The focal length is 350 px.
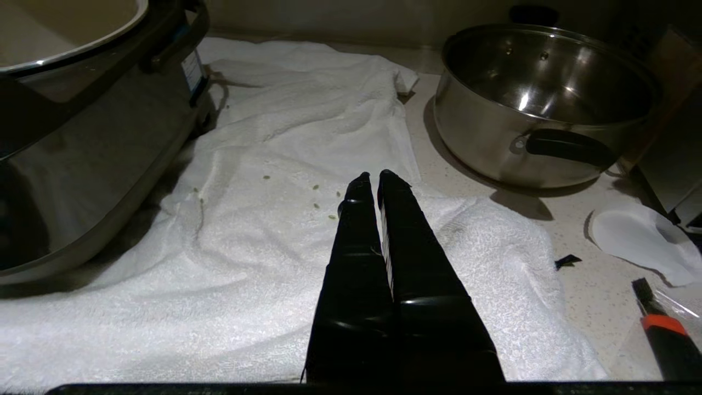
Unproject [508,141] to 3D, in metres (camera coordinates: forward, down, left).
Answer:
(0.380, -0.064, -0.167)

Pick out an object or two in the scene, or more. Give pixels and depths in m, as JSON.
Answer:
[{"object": "towel", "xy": [247, 230], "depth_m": 0.363}]

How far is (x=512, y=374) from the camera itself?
234 mm

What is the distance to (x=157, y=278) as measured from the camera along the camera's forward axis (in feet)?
1.054

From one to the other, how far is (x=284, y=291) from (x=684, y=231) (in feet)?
1.360

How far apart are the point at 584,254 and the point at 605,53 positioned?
0.892 feet

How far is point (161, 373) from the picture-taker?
10.63 inches

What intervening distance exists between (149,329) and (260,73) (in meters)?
0.404

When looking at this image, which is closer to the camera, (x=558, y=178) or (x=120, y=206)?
(x=120, y=206)

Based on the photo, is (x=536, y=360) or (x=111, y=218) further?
(x=111, y=218)

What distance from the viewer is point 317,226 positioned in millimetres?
371

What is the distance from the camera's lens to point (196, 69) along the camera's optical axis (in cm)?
40.8

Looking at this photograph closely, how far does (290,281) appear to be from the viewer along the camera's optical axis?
324mm

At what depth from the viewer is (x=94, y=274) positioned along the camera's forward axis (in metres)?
0.330

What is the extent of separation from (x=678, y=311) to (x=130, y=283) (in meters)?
0.508

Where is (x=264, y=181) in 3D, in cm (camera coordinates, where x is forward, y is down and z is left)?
(41.1, -2.2, 10.3)

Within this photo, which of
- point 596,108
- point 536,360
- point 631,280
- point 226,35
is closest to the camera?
point 536,360

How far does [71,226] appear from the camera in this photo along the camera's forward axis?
0.280 m
